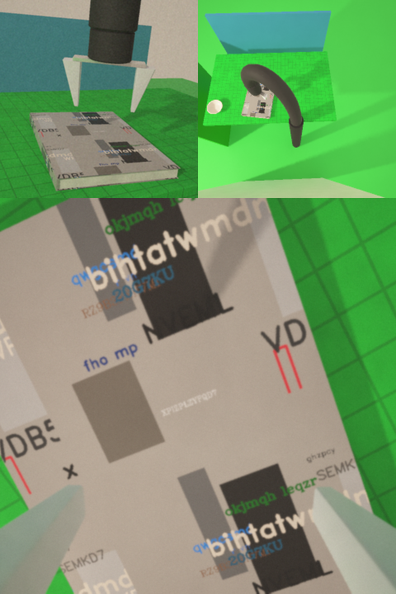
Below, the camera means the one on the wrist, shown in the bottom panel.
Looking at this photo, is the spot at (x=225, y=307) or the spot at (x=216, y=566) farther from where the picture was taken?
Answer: spot at (x=216, y=566)
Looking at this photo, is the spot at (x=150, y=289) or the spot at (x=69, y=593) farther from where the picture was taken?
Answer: spot at (x=69, y=593)
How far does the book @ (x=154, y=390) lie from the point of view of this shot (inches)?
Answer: 6.4
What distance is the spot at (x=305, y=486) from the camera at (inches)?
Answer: 6.7
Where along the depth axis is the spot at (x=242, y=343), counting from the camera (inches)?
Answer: 6.2
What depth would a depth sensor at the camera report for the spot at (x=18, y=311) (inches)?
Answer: 6.1
